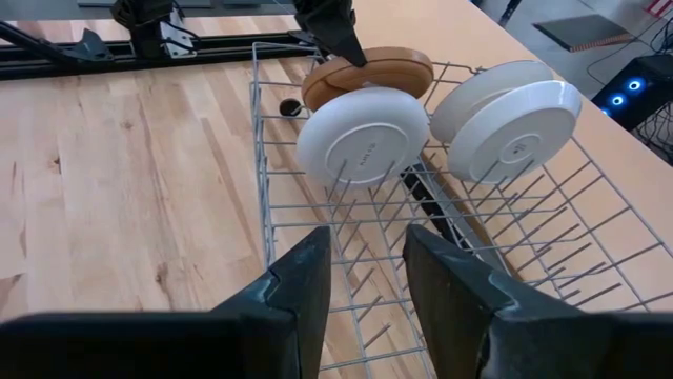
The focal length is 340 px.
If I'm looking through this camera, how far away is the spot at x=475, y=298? 6.4 cm from the camera.
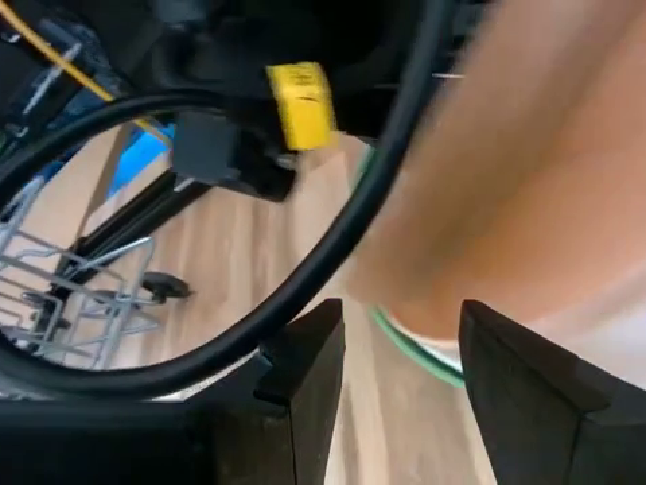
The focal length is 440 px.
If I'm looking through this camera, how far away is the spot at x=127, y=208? 60.6 cm from the camera.
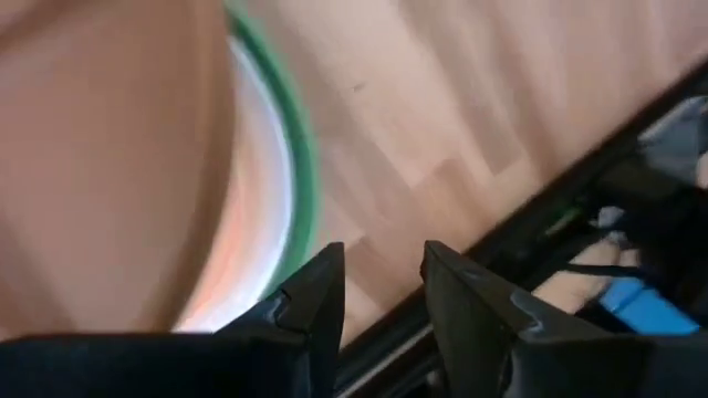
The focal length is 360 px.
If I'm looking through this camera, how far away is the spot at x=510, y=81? 23.8 cm from the camera.
